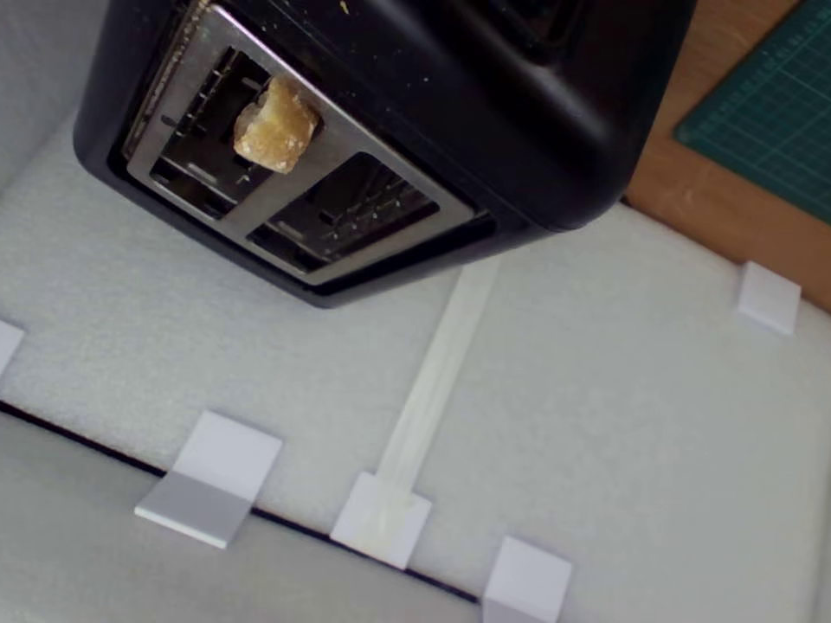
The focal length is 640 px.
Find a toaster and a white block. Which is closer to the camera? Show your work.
Toaster: pixel (479, 100), depth ≈ 28.4 cm
White block: pixel (768, 291), depth ≈ 78.0 cm
Depths: 28.4 < 78.0
Closer to the camera: toaster
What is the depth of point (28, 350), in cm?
53.7
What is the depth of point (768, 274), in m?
0.79
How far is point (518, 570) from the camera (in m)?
0.60
